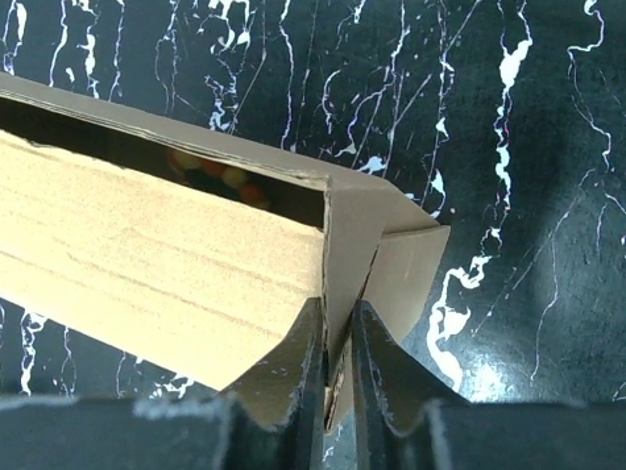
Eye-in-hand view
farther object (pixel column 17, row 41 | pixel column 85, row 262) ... Pixel column 17, row 41
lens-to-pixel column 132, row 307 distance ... 17.2 centimeters
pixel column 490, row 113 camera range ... 29.9 centimeters
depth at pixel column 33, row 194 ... 18.2 centimeters
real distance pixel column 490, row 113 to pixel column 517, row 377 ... 15.8 centimeters
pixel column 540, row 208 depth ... 29.2 centimeters
